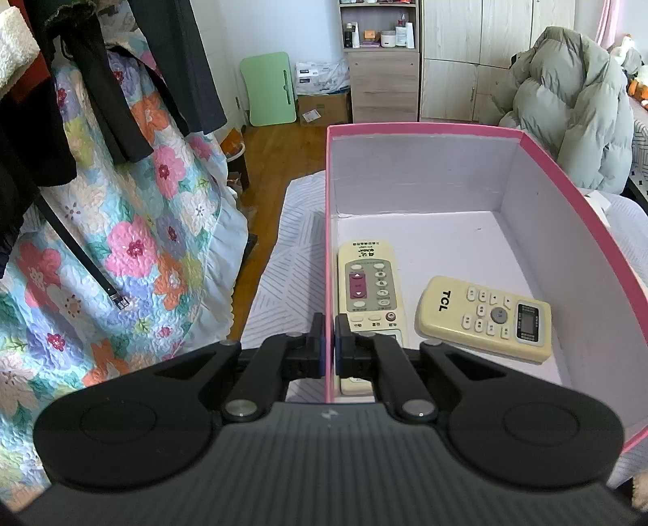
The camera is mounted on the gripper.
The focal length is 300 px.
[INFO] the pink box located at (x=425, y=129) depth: 25.8 cm
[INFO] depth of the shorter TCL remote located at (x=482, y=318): 22.1 cm
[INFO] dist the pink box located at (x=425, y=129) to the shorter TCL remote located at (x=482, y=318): 17.8 cm
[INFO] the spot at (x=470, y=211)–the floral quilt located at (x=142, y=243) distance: 69.3 cm
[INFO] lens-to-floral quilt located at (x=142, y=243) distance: 63.7 cm
